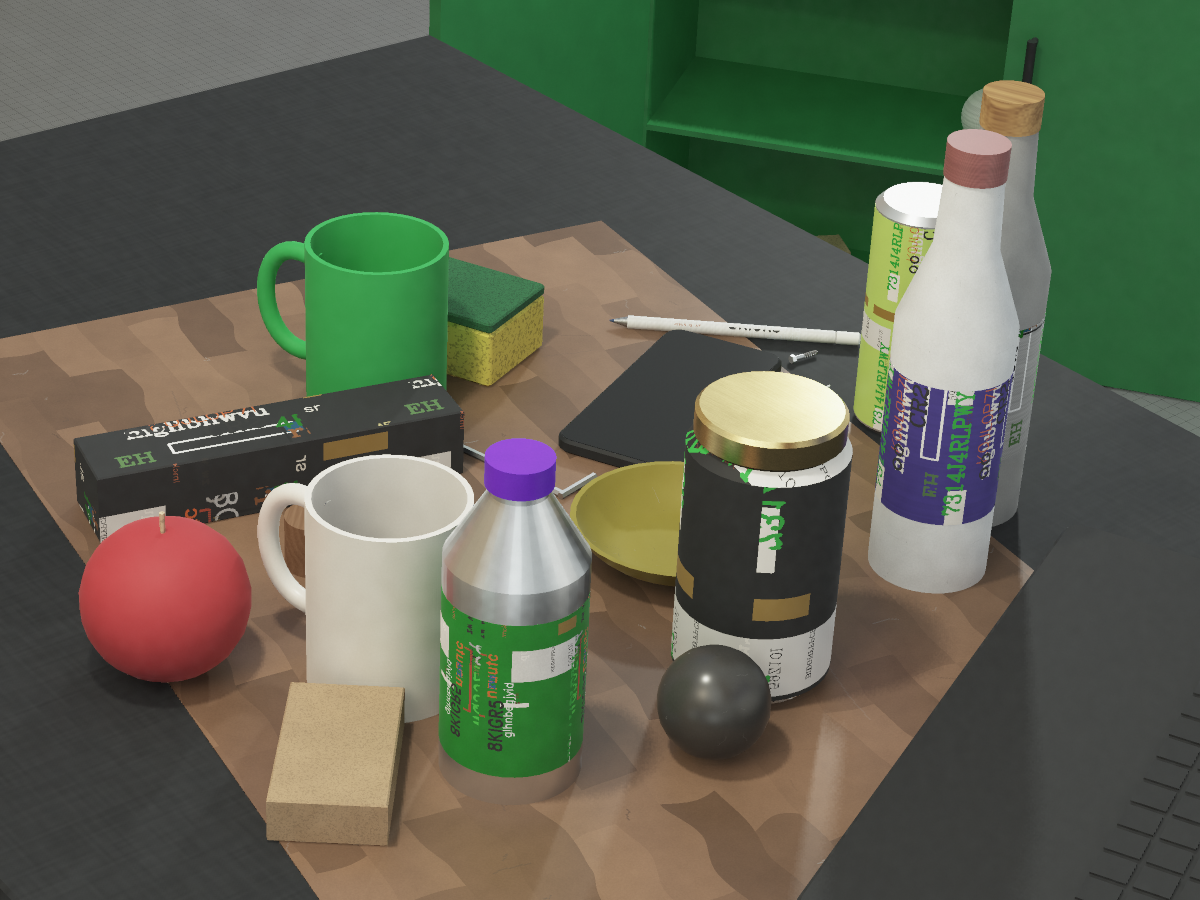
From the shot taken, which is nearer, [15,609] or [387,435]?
[15,609]

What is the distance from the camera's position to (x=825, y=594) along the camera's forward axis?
1.218m

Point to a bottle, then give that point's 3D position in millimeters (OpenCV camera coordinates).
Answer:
[514,635], at (-36, 78, 1120)

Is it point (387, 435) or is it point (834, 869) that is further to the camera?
point (387, 435)

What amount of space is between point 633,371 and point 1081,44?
5.033 feet

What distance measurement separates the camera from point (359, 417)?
54.26 inches

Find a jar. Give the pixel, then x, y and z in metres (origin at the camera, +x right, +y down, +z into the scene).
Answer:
(764, 525), at (0.073, 0.034, 1.183)

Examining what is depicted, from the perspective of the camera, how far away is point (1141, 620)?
1.294 metres

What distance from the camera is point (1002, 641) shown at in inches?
50.12

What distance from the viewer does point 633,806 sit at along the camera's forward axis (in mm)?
1168

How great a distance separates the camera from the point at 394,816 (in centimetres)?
115.5

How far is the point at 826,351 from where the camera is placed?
5.080 feet

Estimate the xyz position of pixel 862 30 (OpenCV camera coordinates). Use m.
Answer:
(0.317, -0.506, 3.214)

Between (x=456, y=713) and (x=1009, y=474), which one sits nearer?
(x=456, y=713)

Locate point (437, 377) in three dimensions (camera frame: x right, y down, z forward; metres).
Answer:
(-0.088, -0.039, 1.436)

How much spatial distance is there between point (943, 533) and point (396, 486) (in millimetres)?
275

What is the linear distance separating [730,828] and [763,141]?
198.7 centimetres

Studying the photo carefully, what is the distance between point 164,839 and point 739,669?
0.260 metres

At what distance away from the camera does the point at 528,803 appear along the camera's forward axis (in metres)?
1.166
